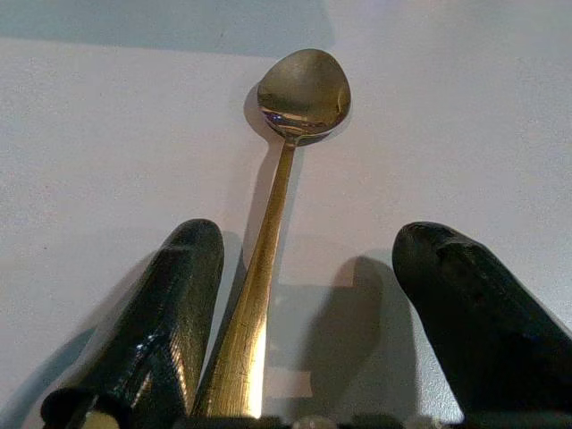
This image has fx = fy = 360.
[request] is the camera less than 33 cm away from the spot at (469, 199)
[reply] yep
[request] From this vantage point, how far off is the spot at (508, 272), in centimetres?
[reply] About 7.1 cm.
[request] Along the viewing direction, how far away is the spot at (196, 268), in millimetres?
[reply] 76 mm.
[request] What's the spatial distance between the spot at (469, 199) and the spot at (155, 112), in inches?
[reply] Just about 4.9 in.
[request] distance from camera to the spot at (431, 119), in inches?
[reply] I'd estimate 6.1 in.
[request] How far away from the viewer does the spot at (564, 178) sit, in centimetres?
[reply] The camera is 14.2 cm from the spot at (564, 178).
